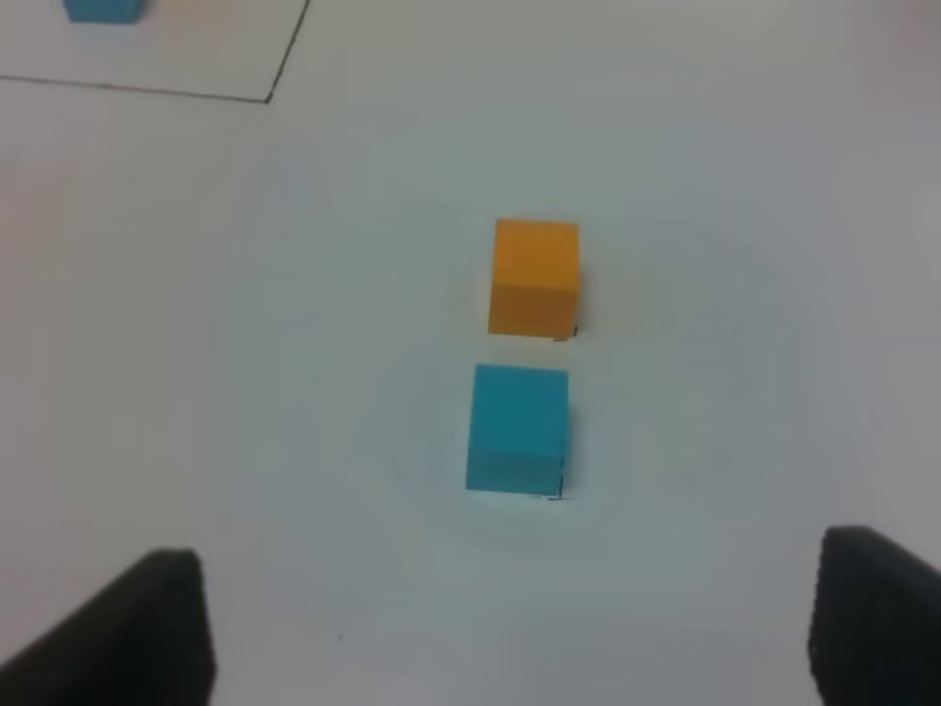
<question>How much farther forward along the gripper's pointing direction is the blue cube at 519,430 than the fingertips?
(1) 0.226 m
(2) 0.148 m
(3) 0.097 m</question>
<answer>(1) 0.226 m</answer>
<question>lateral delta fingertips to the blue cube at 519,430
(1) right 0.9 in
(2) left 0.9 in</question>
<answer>(1) right 0.9 in</answer>
